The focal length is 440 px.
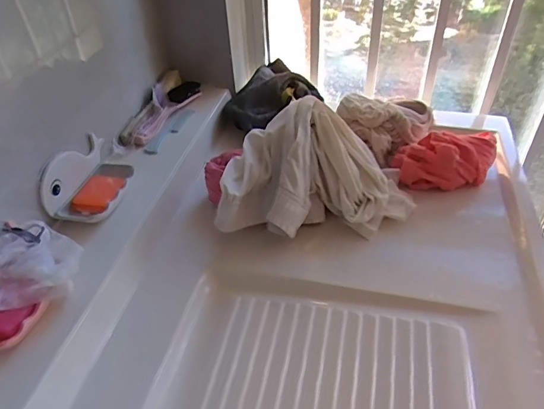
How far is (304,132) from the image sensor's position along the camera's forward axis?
0.618 meters

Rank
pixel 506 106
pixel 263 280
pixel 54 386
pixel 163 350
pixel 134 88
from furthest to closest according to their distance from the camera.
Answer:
pixel 506 106
pixel 134 88
pixel 263 280
pixel 163 350
pixel 54 386

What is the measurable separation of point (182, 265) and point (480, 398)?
0.403m

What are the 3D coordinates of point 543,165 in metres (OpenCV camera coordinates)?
(0.644, -0.092, 1.041)

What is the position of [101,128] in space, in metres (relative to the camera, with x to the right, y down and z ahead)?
(-0.284, -0.126, 0.732)

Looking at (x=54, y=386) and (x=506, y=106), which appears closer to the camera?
(x=54, y=386)

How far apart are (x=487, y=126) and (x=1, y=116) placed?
2.679ft

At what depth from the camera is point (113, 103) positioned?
0.768 metres

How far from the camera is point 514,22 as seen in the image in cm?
86.4

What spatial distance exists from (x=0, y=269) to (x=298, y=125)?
1.365ft

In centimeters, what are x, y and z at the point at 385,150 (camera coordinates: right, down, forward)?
(19.2, -9.2, 74.3)

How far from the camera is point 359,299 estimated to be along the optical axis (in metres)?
0.578

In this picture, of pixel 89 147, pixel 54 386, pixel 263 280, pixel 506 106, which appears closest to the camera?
pixel 54 386

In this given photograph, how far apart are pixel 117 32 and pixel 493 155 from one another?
0.666 meters

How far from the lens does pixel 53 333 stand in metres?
0.503

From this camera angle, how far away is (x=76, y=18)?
0.819m

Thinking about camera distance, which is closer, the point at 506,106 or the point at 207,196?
the point at 207,196

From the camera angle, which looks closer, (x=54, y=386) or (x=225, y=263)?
(x=54, y=386)

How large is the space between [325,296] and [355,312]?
44mm

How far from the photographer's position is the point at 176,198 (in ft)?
2.303

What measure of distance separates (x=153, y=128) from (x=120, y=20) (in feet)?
0.624

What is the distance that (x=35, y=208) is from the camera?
58.3cm

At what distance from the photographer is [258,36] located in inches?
38.41
